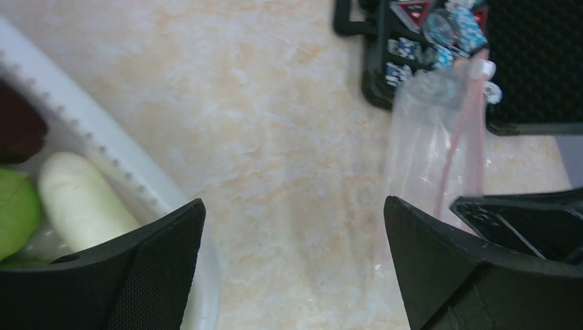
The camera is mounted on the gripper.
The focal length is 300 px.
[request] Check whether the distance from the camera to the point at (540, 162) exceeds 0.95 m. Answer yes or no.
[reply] No.
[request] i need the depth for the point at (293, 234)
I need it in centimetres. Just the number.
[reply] 37
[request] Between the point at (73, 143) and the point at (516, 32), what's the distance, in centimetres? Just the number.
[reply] 66
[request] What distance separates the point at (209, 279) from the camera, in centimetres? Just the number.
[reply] 19
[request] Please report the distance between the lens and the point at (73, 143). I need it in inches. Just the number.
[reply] 11
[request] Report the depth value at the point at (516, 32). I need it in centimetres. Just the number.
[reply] 50
